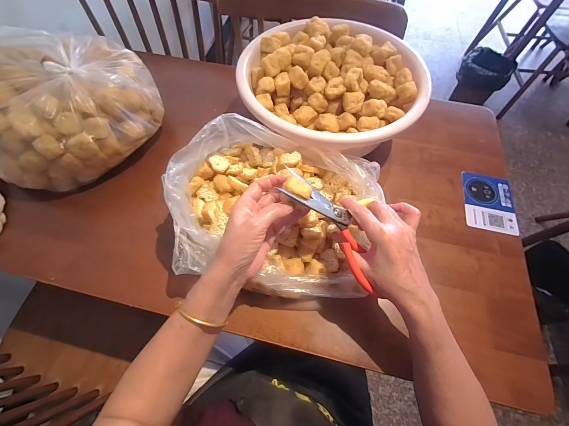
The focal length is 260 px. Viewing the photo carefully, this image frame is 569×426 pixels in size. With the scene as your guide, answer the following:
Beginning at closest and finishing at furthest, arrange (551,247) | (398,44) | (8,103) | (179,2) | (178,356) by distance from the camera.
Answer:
(178,356)
(8,103)
(398,44)
(179,2)
(551,247)

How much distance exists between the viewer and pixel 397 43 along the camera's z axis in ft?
1.653

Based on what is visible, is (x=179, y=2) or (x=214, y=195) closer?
(x=214, y=195)

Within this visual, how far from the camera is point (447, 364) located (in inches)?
11.45

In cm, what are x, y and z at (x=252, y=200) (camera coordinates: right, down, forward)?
(-4.0, -1.6, 32.8)

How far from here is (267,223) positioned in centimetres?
28.8

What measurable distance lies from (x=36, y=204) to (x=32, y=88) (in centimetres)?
20.4

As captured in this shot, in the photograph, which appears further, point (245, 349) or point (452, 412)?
point (245, 349)

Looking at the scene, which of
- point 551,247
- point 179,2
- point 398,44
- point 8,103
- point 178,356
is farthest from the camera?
point 551,247

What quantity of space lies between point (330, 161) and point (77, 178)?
440 millimetres

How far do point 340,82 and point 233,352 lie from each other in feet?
1.901

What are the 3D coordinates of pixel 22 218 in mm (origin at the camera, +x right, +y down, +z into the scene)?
(-465, 9, 466)

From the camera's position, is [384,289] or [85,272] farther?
[85,272]

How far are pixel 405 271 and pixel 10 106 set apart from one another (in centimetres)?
59.9

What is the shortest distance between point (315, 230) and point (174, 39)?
0.805 meters

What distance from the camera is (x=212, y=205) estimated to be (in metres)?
0.381

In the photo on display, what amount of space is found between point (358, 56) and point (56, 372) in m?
0.990

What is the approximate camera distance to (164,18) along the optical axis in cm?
76.8

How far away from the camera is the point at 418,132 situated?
1.928 ft

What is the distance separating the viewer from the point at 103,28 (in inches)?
30.64

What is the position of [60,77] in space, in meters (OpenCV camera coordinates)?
(-0.351, -0.212, 0.410)

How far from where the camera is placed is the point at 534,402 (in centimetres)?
34.2

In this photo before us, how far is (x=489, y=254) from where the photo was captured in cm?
44.4
